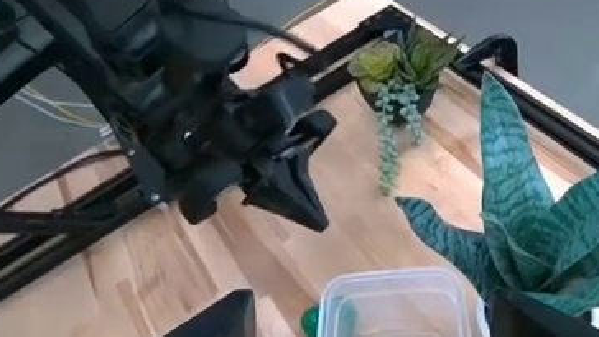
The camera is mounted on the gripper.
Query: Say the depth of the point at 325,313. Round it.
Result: 44 cm
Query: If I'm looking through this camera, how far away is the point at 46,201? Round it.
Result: 78 cm
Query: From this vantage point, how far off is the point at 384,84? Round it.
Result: 64 cm
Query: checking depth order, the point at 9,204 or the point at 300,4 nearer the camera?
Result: The point at 9,204
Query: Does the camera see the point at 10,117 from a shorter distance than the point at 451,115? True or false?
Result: False
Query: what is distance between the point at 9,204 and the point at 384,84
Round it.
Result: 57 cm
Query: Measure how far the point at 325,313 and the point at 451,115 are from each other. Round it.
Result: 34 cm
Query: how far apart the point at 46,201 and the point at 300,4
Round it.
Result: 202 cm
